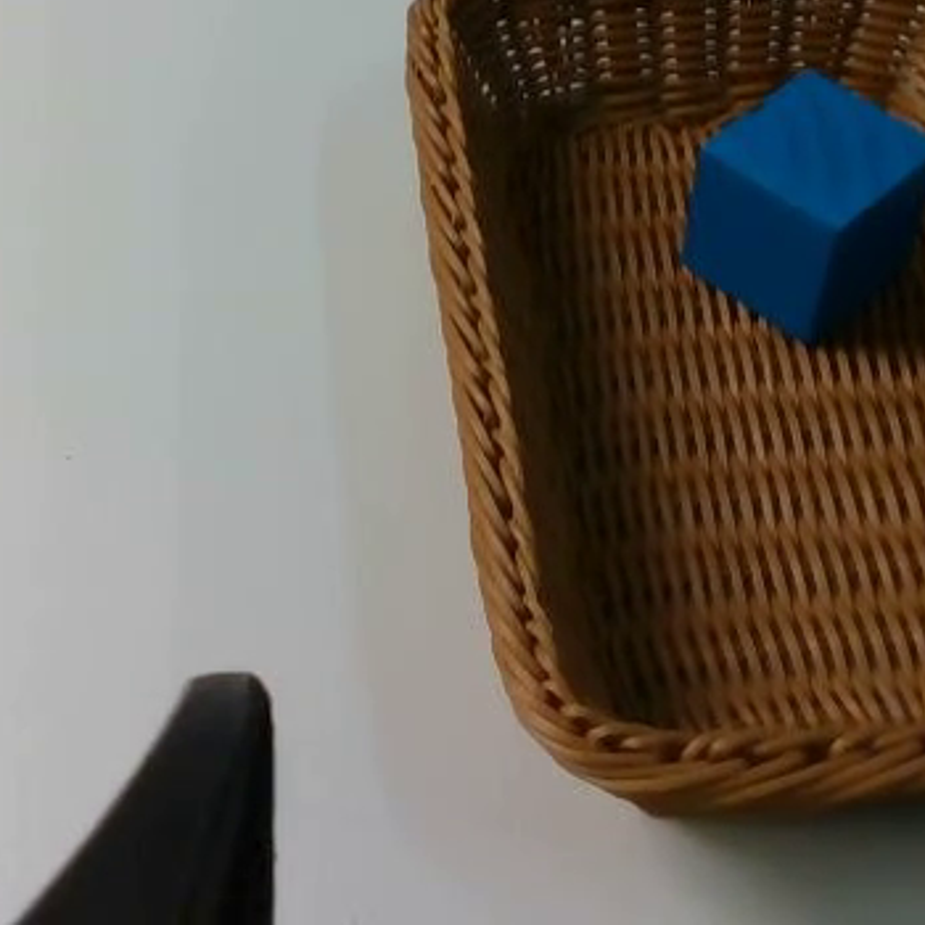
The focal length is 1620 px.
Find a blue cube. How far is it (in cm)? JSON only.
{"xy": [810, 202], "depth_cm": 45.9}
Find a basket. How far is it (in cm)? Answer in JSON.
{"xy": [458, 265], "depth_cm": 45.2}
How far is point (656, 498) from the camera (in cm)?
46.3
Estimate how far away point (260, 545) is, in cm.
47.0
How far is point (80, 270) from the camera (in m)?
0.547
